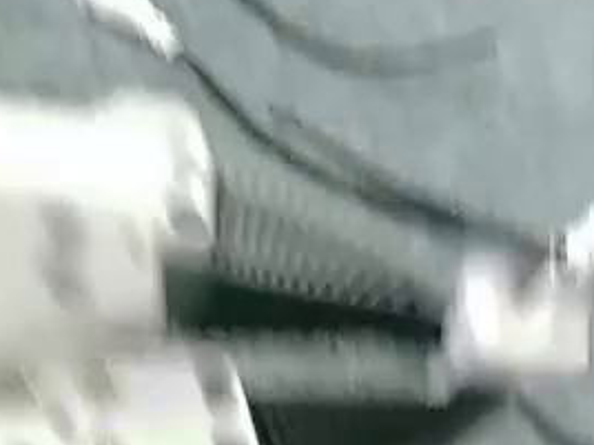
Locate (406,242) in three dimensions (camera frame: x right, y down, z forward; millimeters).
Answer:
(41, 7, 372)

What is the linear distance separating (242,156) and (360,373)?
0.09 meters

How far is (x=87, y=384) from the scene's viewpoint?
0.452 ft

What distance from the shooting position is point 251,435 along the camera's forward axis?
0.15 meters

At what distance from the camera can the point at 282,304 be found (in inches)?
6.89

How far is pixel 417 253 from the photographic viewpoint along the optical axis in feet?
1.22

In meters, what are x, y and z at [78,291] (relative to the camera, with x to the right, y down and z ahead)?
(-0.030, 0.010, 0.140)

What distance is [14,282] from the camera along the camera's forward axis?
0.13 m

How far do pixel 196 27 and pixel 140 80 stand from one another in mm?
36

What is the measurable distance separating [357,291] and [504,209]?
8.89 inches

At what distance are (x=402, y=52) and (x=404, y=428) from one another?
27.9 centimetres

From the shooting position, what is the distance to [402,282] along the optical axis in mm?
187

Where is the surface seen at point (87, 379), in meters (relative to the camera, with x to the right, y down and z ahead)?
(-0.028, 0.022, 0.138)

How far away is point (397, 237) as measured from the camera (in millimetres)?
372

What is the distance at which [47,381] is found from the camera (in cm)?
13.6

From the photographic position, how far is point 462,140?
408 mm
